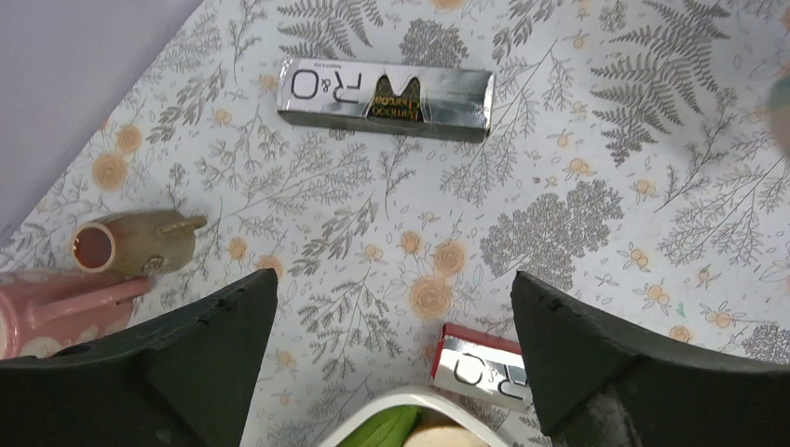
<question>Would the brown mug @ 132,244 sit on the right once the photo is rotated through 180 degrees?</question>
<answer>yes</answer>
<question>Scanning sideways across the image, starting from which edge, left or right, would the pink mug @ 64,307 turn up later?</question>
<answer>right</answer>
